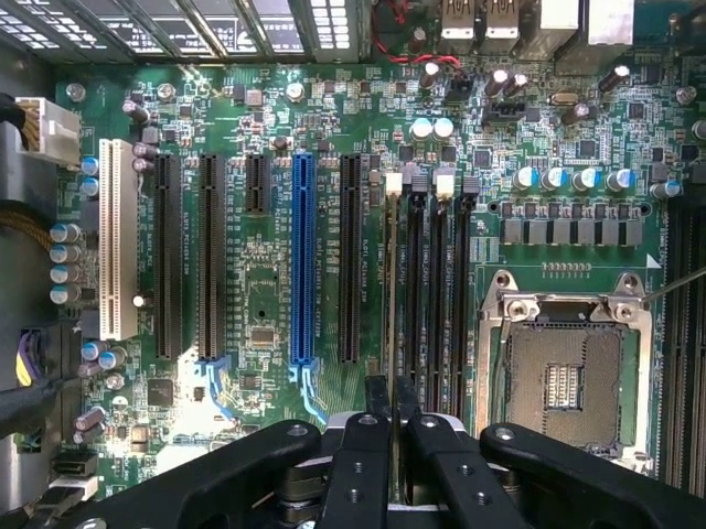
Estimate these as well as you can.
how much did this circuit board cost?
can't tell from the photo
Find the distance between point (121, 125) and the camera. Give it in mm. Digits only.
193
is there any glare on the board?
yes, near the lower left
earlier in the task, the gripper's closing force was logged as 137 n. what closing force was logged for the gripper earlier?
it was logged as 137 n.
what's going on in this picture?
a black gripper is reaching over a green computer motherboard with several long slots and a metal-framed processor socket.
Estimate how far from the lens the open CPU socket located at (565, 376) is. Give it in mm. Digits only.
191
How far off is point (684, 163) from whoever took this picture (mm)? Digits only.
188
